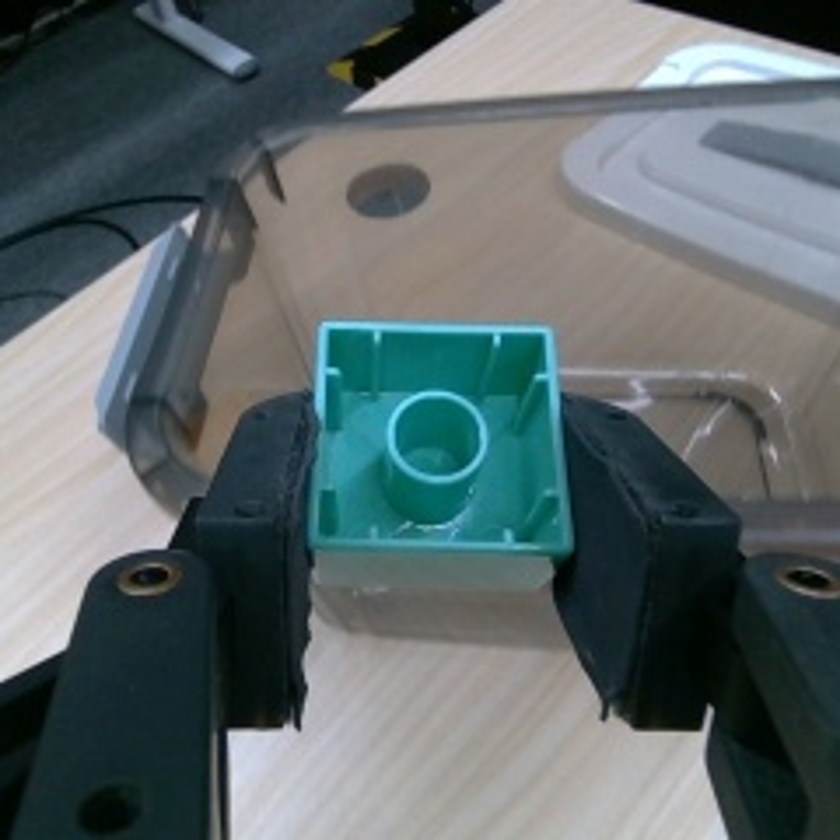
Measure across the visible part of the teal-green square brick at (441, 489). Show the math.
Physical size ≈ 3.6 cm
Opposite edges: (441, 327), (441, 586)
Size in pixels = 586 − 327 = 259 px
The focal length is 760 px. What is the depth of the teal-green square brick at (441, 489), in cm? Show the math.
Depth = focal length × physical size / size in pixels = 760 × 3.6 / 259 = 10.6 cm
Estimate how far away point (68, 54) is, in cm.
197.2
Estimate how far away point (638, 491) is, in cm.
7.7
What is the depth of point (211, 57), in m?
1.784
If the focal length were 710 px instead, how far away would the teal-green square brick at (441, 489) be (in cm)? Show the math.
Depth = focal length × physical size / size in pixels = 710 × 3.6 / 259 = 9.9 cm
